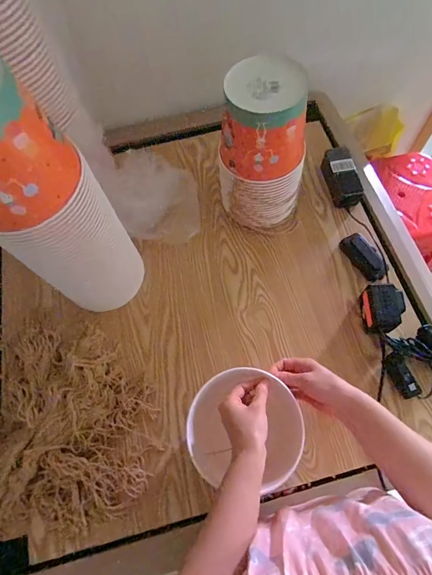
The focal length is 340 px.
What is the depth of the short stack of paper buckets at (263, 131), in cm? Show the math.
Edge pixels: (267, 54), (258, 229)
Physical size ≈ 32.6 cm
Size in the image = √((267 − 258)² + (229 − 54)²) = 175 px
Depth = focal length × physical size / size in the image = 340 × 32.6 / 175 = 63.3 cm
